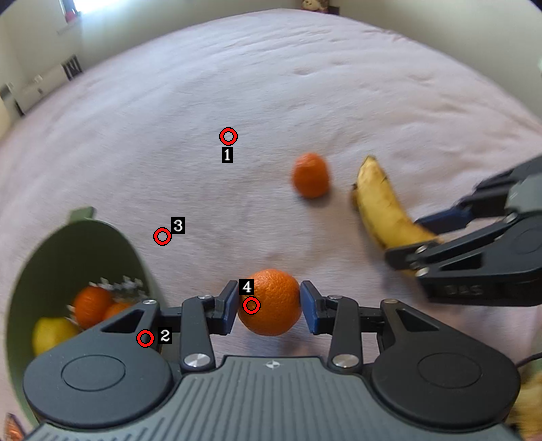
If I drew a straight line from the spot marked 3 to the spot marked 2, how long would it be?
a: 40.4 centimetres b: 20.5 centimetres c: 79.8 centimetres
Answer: b
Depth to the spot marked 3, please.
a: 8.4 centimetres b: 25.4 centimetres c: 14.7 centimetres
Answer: b
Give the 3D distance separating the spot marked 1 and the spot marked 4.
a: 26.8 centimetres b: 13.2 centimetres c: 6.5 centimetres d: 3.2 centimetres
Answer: a
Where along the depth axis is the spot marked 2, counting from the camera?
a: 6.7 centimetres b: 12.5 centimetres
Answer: a
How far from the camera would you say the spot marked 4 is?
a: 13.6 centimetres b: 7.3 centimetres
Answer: a
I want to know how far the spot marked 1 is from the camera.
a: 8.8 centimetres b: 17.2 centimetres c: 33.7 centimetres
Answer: c
